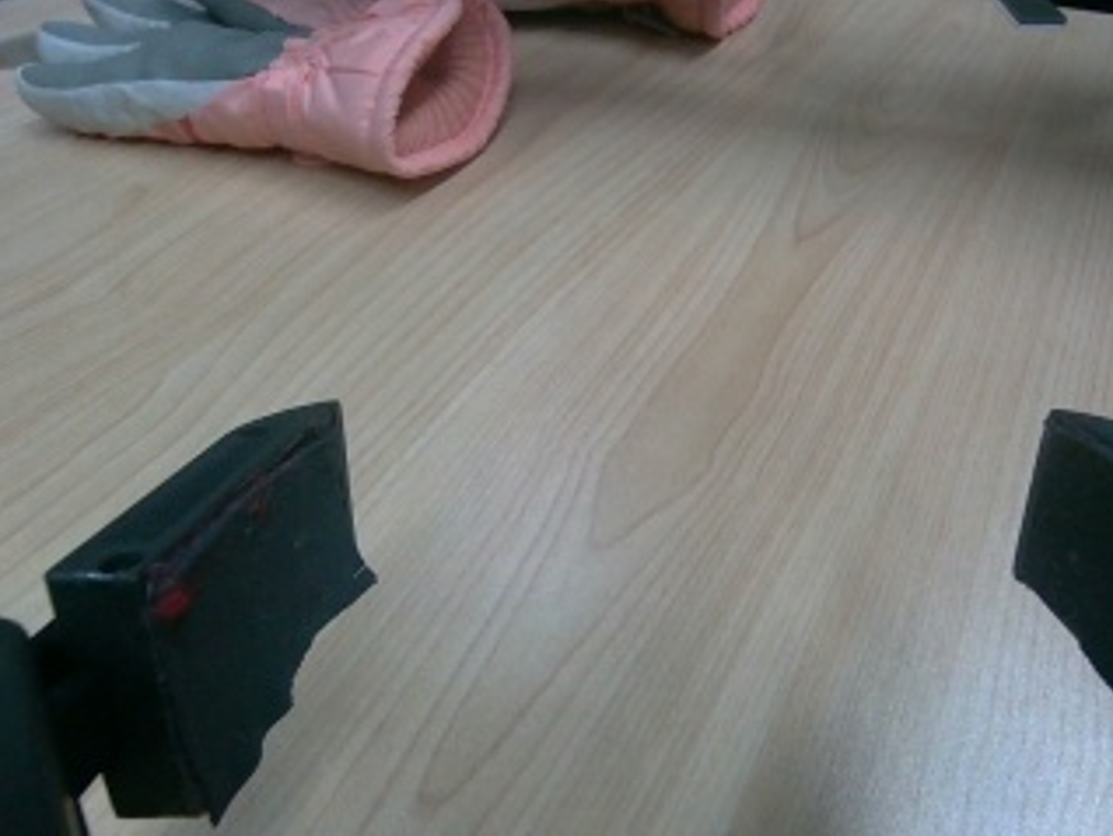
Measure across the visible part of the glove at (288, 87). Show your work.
Actual size ≈ 18.9 cm
Edge pixels: (19, 87), (505, 87)
Apparent size = 505 − 19 = 486 px
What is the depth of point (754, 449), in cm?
18.1
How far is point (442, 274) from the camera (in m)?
0.233
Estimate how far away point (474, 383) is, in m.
0.199
